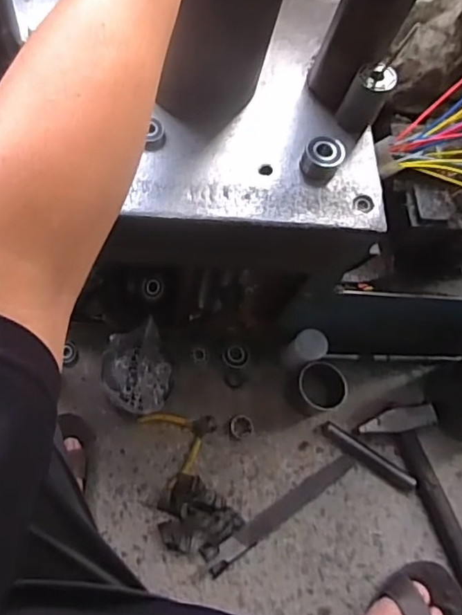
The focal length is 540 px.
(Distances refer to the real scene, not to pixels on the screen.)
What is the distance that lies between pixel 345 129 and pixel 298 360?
397 mm

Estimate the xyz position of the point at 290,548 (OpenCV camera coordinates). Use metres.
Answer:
(0.068, 0.332, 0.904)

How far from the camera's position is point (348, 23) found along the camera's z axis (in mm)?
527

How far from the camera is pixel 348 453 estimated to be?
95.2 centimetres

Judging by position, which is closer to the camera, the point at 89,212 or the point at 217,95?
the point at 89,212

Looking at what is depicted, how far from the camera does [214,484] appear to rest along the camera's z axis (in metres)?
0.902

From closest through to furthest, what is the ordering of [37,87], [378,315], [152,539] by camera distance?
[37,87]
[152,539]
[378,315]

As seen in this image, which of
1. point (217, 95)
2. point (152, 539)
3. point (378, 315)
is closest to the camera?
point (217, 95)

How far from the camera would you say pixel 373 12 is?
50.6cm

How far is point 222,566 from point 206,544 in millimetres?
37

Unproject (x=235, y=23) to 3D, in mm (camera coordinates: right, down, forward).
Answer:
(4, -254, 452)

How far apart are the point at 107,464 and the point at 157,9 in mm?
745

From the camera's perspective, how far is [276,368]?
3.157 ft

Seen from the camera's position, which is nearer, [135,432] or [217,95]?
[217,95]

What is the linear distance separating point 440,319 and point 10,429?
863 mm

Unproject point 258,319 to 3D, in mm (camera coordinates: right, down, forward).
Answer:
(32, 9, 872)

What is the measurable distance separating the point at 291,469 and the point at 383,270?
1.174ft

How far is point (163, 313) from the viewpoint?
892mm

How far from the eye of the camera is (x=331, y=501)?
933mm

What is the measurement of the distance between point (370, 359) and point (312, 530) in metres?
0.275

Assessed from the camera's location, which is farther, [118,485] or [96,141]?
[118,485]

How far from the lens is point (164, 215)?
0.542 metres

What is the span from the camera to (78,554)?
1.653 feet
